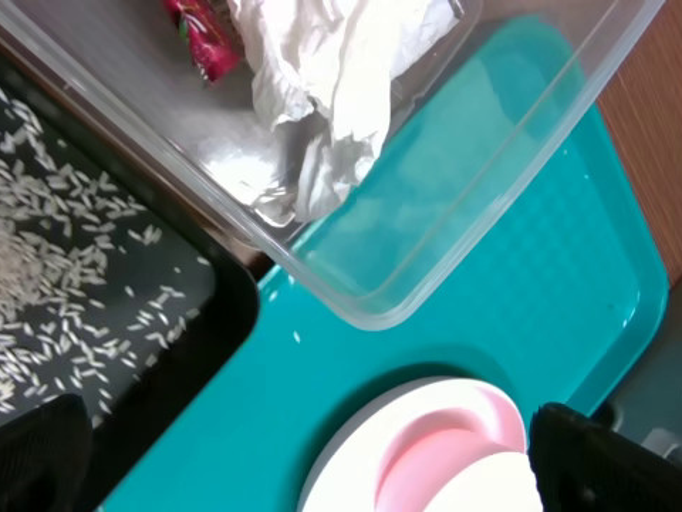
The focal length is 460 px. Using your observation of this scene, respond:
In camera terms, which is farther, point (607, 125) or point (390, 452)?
point (607, 125)

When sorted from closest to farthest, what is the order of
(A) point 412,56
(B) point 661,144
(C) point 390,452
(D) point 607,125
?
(A) point 412,56, (C) point 390,452, (D) point 607,125, (B) point 661,144

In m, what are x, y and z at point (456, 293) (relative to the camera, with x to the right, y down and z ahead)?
(0.076, 0.025, 0.310)

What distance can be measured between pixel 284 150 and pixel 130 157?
72 millimetres

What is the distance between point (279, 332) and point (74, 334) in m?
0.10

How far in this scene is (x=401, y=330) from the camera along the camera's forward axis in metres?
0.30

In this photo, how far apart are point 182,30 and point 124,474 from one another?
0.19m

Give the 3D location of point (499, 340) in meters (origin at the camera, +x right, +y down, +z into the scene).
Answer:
(0.114, 0.061, 0.341)

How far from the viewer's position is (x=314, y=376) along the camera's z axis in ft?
0.90

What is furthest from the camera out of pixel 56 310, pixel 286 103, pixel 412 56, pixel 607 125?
pixel 607 125

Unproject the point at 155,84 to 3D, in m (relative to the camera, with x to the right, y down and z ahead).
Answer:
(-0.081, -0.075, 0.196)

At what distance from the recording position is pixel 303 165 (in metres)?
0.22

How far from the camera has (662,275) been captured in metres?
0.39

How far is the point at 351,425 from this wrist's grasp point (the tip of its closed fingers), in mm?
200

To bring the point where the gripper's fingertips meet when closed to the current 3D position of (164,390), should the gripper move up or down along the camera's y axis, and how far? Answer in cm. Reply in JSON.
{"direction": "down", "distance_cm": 3.1}

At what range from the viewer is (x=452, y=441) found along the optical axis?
30.1 cm

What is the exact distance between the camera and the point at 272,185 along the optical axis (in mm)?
229

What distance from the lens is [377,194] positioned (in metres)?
0.24

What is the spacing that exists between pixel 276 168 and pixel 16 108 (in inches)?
4.40

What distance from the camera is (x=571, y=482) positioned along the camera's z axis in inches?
3.31

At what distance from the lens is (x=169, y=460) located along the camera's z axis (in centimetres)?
24.3

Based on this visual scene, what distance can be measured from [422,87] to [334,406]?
193 mm

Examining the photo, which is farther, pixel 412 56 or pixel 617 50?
pixel 412 56

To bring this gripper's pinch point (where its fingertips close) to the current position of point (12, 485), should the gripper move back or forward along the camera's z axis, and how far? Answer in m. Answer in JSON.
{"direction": "back", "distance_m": 0.027}

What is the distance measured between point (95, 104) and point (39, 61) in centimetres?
2.5

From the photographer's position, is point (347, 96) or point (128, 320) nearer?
point (347, 96)

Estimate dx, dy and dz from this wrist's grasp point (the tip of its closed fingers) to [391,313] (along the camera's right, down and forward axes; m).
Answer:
(0.024, -0.014, 0.062)
